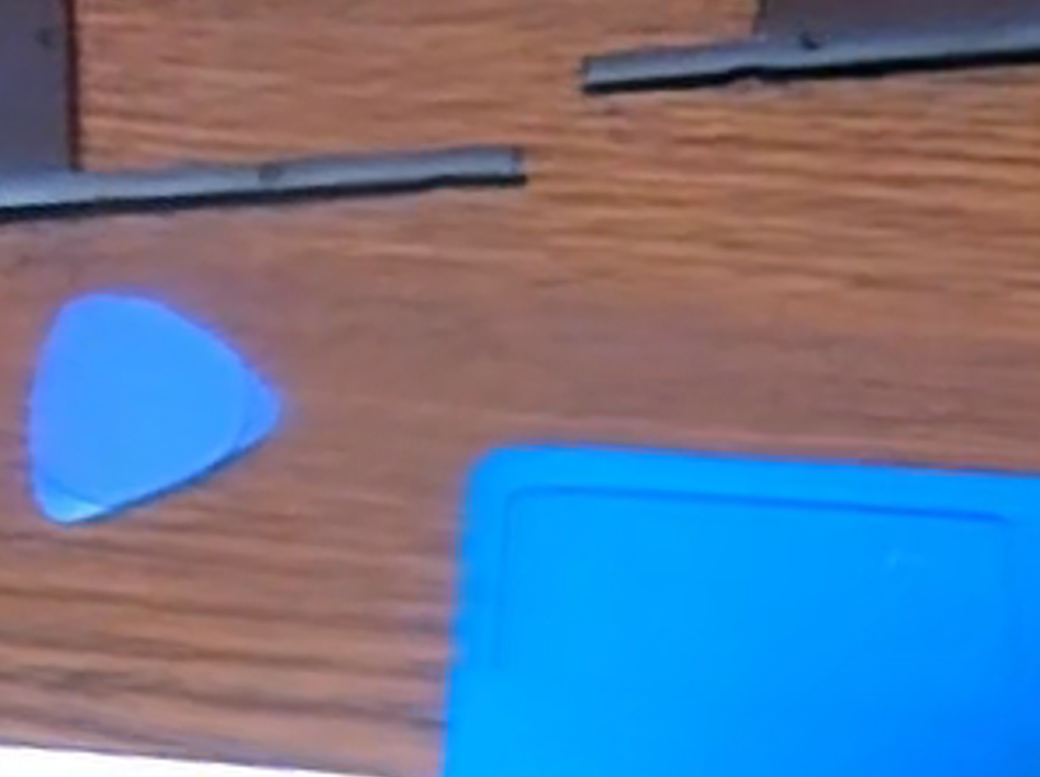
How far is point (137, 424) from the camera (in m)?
0.255
